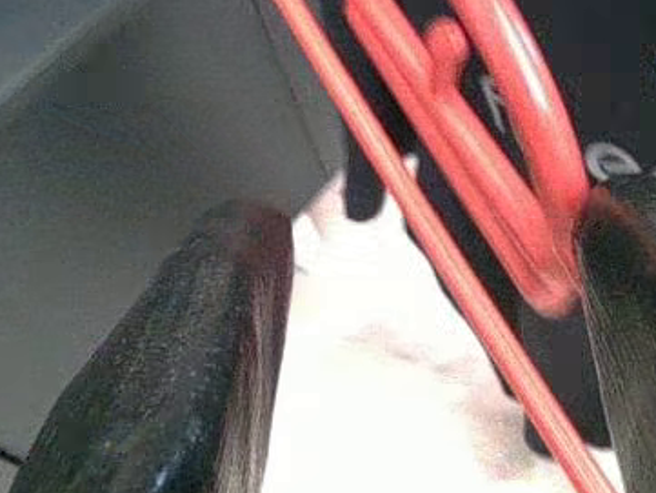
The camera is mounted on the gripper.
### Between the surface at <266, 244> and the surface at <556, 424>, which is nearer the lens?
the surface at <266, 244>

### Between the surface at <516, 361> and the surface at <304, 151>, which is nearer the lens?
the surface at <516, 361>

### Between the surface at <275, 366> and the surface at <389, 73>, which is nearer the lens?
the surface at <275, 366>

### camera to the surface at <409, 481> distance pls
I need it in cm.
85.4 cm

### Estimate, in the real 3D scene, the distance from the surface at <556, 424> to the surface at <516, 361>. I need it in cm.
1.7 cm

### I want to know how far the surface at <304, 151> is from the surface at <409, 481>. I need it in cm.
39.9 cm

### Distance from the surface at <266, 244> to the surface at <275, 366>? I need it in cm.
1.4 cm

